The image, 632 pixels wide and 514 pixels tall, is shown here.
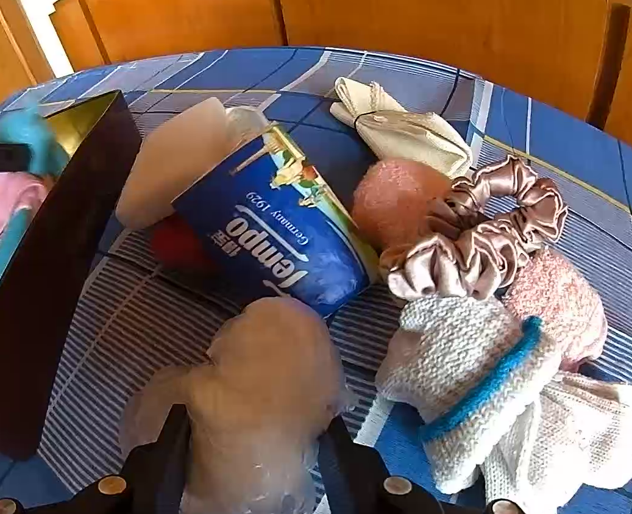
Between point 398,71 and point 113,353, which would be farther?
point 398,71

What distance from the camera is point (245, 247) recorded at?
13.7 centimetres

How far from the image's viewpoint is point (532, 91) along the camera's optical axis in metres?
0.328

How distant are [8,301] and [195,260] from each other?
0.285ft

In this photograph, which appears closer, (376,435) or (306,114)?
(376,435)

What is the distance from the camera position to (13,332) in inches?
4.64

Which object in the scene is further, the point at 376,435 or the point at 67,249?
the point at 67,249

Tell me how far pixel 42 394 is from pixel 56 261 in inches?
2.67

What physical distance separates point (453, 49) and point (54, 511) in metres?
0.456

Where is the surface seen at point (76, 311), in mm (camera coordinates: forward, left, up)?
(168, 126, -26)

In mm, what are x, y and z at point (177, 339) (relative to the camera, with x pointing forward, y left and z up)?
(153, 61, -35)

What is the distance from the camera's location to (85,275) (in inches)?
7.24

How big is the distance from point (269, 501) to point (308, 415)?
0.027 metres

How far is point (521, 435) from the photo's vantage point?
8.3 cm

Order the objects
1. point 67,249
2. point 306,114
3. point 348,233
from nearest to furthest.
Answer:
1. point 348,233
2. point 67,249
3. point 306,114

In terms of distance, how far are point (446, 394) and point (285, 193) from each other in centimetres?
8.8

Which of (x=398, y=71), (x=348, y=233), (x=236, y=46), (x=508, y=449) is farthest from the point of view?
(x=236, y=46)

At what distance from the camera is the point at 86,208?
193 millimetres

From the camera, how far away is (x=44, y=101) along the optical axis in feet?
1.581

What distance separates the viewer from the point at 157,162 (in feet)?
0.596

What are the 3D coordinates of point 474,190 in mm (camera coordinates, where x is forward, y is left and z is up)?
(120, -55, 24)

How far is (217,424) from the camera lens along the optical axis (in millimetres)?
93

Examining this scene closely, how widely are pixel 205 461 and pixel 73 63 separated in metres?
0.856
